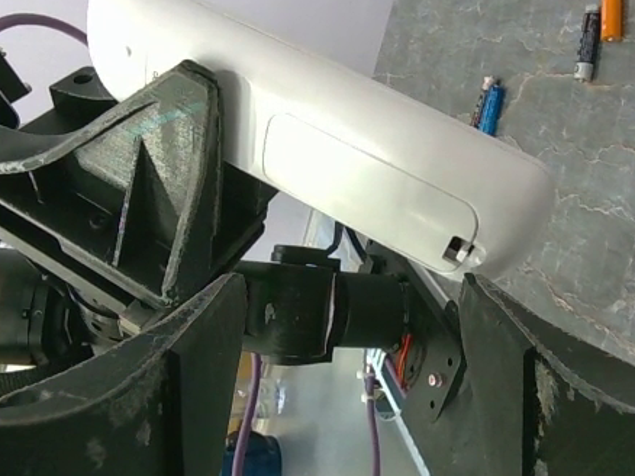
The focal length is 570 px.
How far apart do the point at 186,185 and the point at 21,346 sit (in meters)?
0.151

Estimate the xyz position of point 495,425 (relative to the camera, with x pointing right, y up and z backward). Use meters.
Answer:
(0.035, -0.037, -0.110)

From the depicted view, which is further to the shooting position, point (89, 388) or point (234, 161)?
point (234, 161)

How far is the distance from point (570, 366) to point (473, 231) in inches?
2.30

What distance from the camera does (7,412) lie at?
2.68 inches

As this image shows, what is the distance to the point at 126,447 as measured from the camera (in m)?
0.074

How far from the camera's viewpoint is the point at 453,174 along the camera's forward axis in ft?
0.444

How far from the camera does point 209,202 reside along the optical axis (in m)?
0.172

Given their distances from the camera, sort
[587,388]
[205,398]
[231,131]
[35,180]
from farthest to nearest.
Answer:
[35,180]
[231,131]
[205,398]
[587,388]

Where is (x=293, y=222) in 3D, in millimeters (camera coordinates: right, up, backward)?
(-31, 21, -777)

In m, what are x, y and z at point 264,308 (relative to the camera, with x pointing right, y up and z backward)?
(-0.037, -0.050, -0.408)

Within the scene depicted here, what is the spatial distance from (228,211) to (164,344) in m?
0.112

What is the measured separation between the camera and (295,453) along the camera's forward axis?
733 mm

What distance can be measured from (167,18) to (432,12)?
0.409 m

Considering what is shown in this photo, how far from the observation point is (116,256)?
0.190 meters

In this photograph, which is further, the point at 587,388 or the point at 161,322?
the point at 161,322

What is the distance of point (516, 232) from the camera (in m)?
0.138

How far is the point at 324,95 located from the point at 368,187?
26 mm

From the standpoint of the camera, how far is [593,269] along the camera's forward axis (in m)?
0.297

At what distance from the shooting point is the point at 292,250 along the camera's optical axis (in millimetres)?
431

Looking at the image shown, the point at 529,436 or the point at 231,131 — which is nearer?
the point at 529,436

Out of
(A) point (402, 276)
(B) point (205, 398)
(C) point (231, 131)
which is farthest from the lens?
(A) point (402, 276)

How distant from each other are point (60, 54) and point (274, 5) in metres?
0.236
